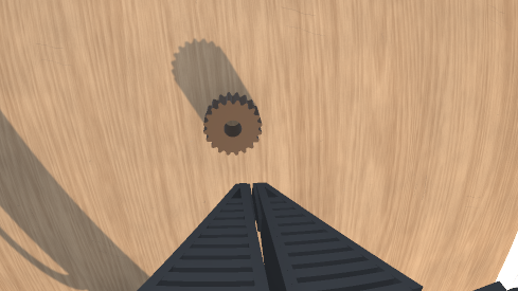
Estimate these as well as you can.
Input: What distance is the gear from the robot's fingertips, in centimetres? Just the number.
Output: 8.1
Input: For alignment with the point at <408, 158>, what lateral step should the arm take, in centimetres?
Output: right 12.3
Input: What's the forward offset of the point at <408, 158> from the fingertips along the tool axis, in centimetres? Just the number.
Output: 9.0
Input: Check whether the point at <512, 182> sits less than 70 cm away from the jaw tips.
Output: yes
Input: Does aligning the hand with the point at <48, 138> involve moving right?
Output: no
